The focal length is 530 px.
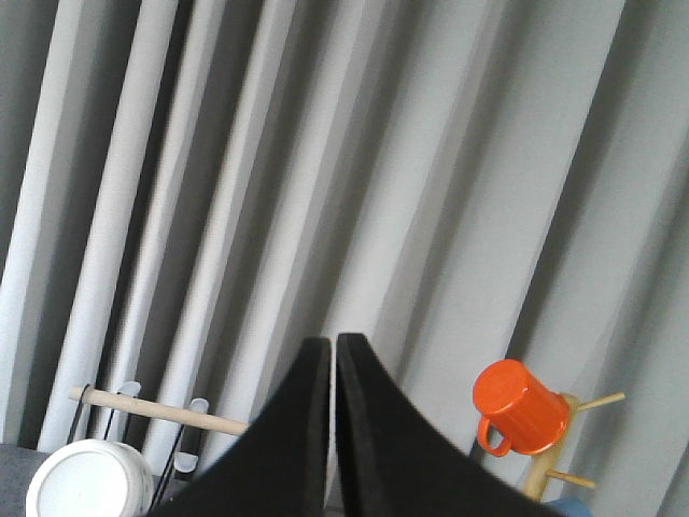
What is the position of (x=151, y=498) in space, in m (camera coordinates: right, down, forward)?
(-0.167, 0.226, 0.464)

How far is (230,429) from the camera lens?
52.3cm

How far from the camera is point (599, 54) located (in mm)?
605

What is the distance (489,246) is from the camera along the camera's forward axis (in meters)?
0.648

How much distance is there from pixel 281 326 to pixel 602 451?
0.450m

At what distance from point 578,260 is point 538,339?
0.363 ft

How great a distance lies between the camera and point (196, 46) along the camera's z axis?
0.565 meters

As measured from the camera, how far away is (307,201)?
0.602 m

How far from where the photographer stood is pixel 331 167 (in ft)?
2.001

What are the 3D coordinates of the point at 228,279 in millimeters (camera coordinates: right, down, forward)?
(-138, 51, 633)

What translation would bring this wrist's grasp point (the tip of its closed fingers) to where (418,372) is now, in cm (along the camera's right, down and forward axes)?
(9.6, 14.3, 57.4)

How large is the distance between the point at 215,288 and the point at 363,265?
0.177 meters

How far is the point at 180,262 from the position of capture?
0.639m

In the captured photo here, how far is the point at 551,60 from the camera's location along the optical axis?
613 millimetres

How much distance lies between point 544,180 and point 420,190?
149 mm

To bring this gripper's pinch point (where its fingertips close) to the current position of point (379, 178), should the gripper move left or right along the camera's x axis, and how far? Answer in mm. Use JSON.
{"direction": "right", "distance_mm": 42}

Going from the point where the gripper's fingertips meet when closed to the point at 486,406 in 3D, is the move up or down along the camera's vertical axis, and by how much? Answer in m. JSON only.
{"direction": "down", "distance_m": 0.135}

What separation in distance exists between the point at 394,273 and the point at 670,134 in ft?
1.169

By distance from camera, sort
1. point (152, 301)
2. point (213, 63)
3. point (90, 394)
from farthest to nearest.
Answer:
1. point (152, 301)
2. point (213, 63)
3. point (90, 394)

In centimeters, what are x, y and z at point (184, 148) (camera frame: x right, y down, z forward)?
(-17.7, -9.8, 58.7)

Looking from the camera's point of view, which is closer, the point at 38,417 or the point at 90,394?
the point at 90,394

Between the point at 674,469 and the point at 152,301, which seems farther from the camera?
the point at 674,469

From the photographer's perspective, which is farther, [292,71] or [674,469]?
[674,469]

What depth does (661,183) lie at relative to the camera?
0.630m

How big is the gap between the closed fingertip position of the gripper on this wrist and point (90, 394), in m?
0.471

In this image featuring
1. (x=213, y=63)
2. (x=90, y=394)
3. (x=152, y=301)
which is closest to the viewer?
(x=90, y=394)

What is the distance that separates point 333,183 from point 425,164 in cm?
10.9
